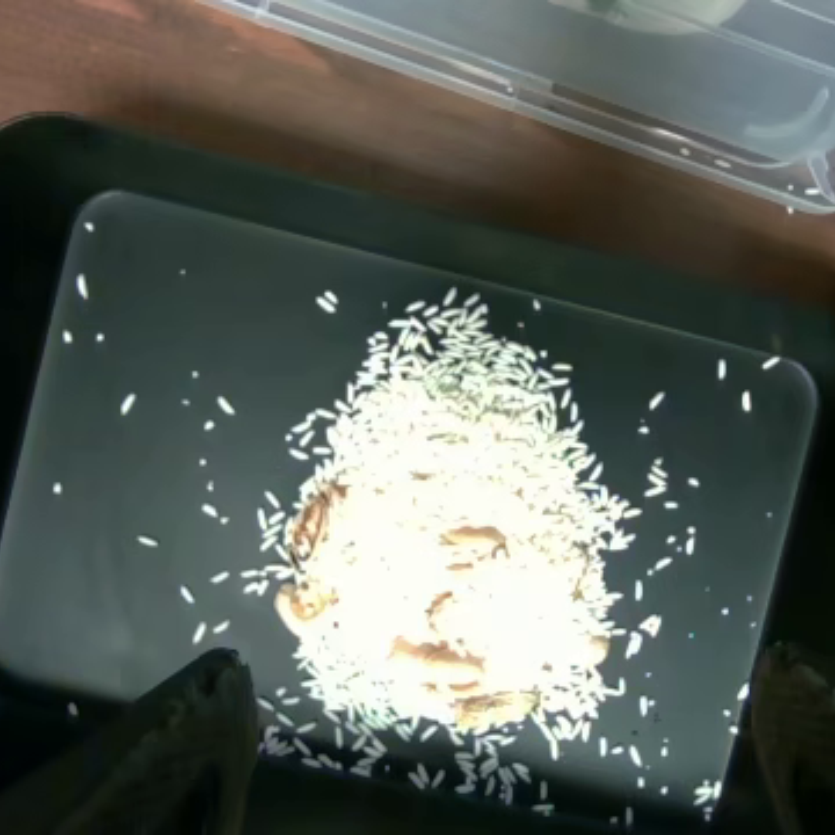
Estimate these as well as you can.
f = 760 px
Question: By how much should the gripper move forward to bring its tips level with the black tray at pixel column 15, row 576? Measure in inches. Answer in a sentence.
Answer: The forward distance from the fingertips along the tool axis to the black tray at pixel column 15, row 576 is 4.6 inches.

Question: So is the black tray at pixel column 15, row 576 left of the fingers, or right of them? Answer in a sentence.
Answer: Relative to the gripper, the black tray at pixel column 15, row 576 is on the left.

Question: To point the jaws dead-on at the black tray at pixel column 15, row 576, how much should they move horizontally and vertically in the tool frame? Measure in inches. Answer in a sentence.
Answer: The gripper should go 5.9 inches to the left and 3.0 inches down.

